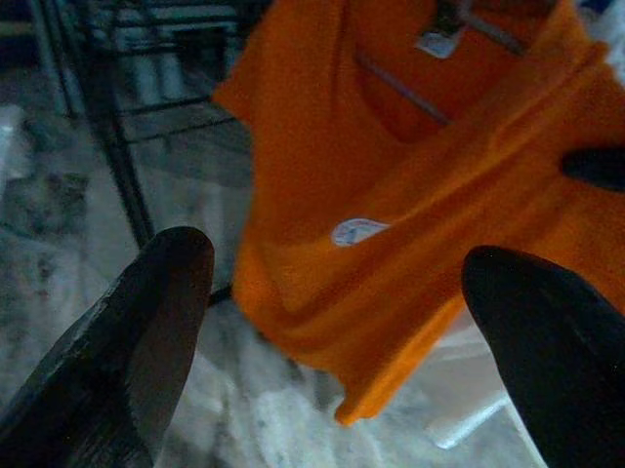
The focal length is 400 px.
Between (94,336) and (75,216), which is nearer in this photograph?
(94,336)

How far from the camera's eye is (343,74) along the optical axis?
318 millimetres

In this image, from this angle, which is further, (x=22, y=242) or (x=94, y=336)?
(x=22, y=242)

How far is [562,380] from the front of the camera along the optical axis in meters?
0.066

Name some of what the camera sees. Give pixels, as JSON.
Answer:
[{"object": "shirt", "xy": [390, 196]}]

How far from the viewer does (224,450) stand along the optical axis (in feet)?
2.252

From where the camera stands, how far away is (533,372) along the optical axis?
74 mm

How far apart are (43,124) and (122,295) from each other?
1.243 m

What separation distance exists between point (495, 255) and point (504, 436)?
35.44 inches

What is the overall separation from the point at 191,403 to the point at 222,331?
0.147 meters

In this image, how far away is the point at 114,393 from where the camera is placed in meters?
0.056

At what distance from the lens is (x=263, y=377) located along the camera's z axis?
0.778 meters

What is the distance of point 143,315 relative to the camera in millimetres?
63

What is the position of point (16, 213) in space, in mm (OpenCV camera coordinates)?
(-674, -49, 883)

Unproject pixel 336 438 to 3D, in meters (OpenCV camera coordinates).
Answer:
(0.039, 0.382, 0.739)

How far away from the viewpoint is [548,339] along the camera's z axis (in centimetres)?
7.0

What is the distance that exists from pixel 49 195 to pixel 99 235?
0.170m
